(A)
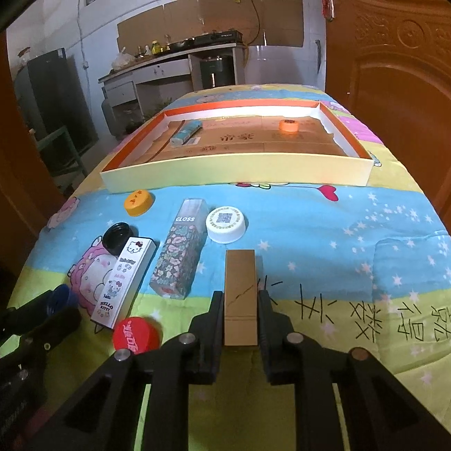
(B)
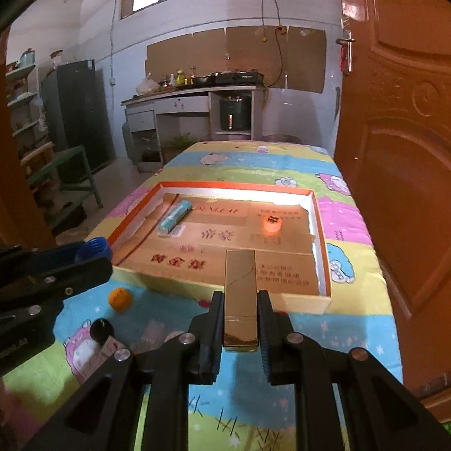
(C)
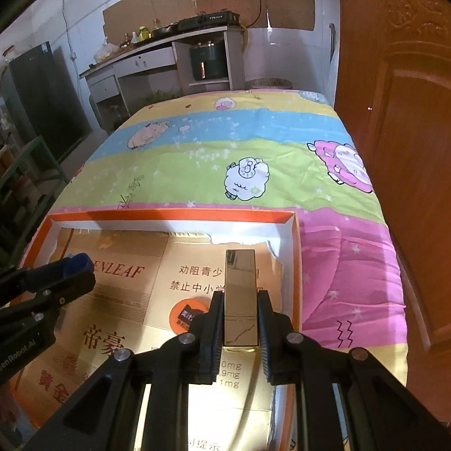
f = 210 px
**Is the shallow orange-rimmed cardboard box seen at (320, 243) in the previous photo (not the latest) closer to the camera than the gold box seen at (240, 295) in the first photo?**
no

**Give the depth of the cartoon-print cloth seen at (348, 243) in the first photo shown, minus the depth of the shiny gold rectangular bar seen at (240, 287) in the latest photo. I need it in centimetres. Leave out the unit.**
4

